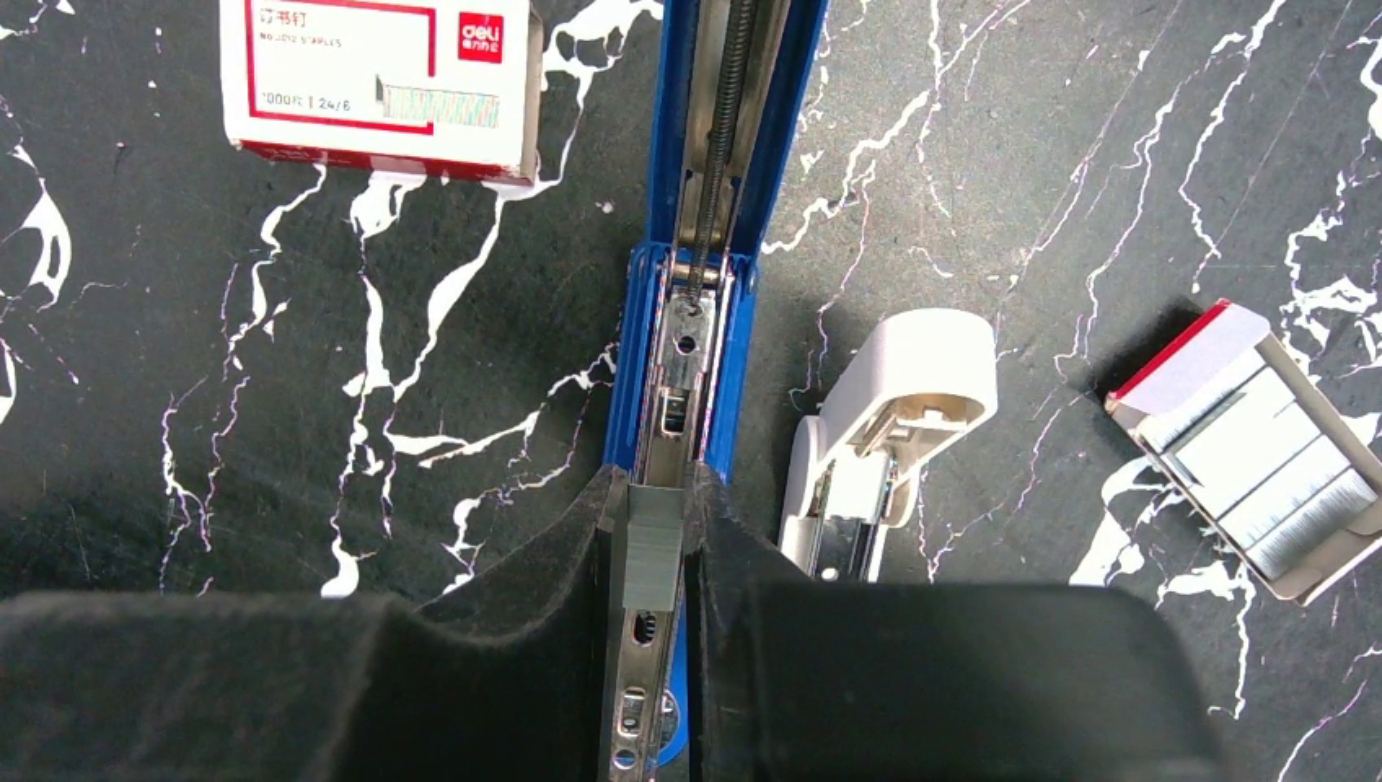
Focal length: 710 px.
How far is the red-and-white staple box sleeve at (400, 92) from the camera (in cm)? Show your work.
Actual span ≈ 7.1 cm
Edges: (222, 92), (538, 92)
Span in pixels = 538 − 222 = 316 px
Distance from the camera = focal length × actual span ÷ span in pixels = 710 × 7.1 ÷ 316 = 16.0 cm
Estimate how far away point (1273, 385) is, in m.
0.180
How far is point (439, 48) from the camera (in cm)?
15.6
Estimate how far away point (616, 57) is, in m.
0.171
